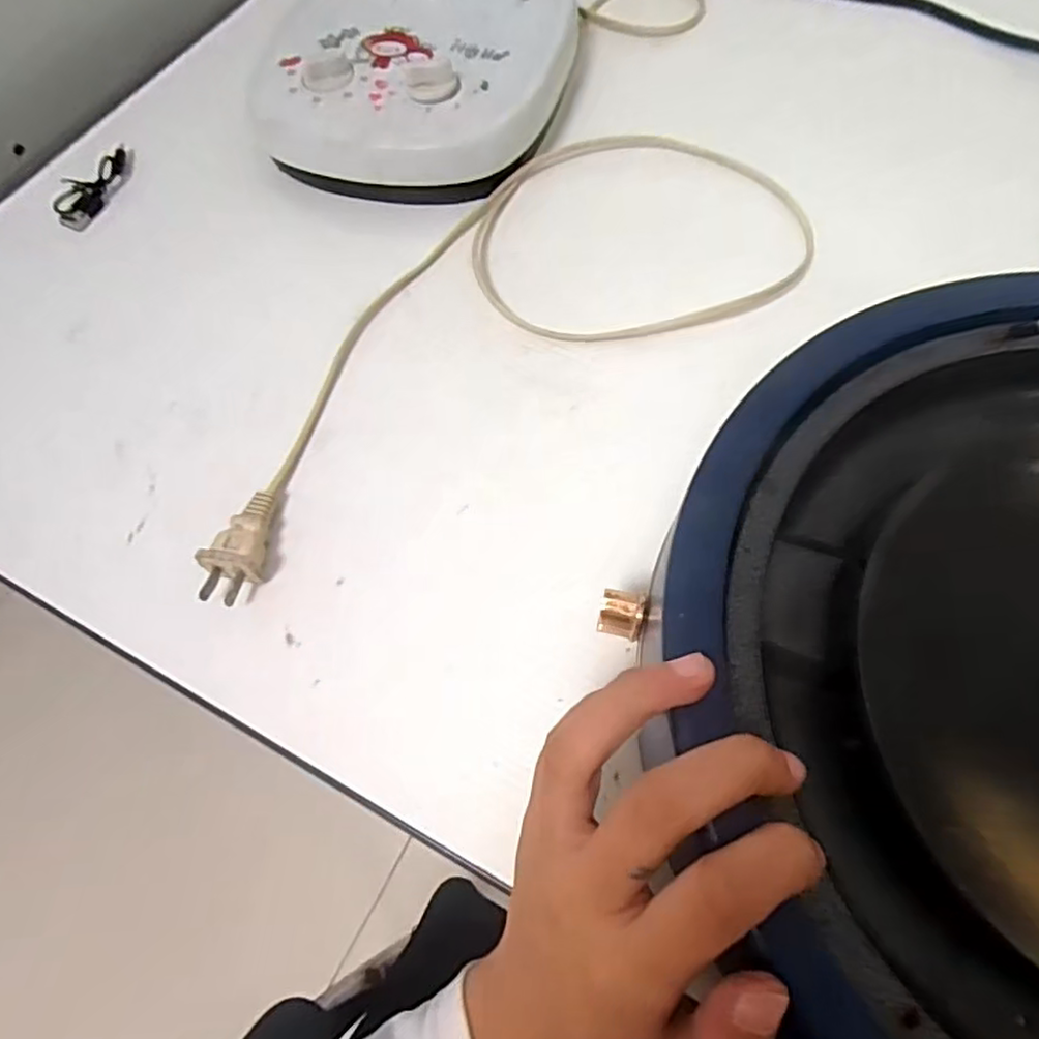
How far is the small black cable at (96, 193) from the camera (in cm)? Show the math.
Opposite edges: (119, 145), (63, 226)
Physical span ≈ 6.2 cm
Apparent span = √((119 − 63)² + (226 − 145)²) = 98 px
Focal length ≈ 680 px
Depth = focal length × physical span / apparent span = 680 × 6.2 / 98 = 43.0 cm
